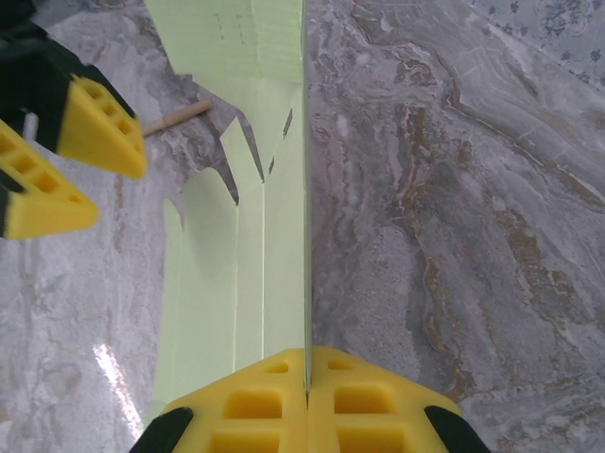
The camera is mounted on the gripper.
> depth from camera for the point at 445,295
33.8cm
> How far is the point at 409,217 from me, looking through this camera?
37.4cm
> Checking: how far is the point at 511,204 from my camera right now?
37.0cm
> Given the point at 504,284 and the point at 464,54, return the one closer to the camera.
the point at 504,284
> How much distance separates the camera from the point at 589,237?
34.9cm
